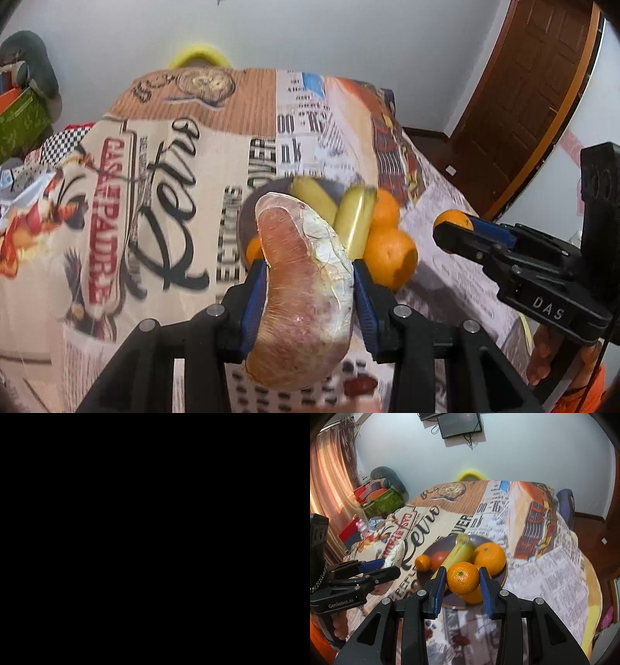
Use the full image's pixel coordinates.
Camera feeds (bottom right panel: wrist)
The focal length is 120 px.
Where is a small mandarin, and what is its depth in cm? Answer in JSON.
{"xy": [462, 577], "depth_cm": 10.2}
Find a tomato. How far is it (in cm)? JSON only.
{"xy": [440, 559], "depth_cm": 22.9}
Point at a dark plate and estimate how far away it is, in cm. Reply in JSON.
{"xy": [442, 546], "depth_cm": 30.1}
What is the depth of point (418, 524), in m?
0.39
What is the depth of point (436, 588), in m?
0.08
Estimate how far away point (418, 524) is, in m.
0.39
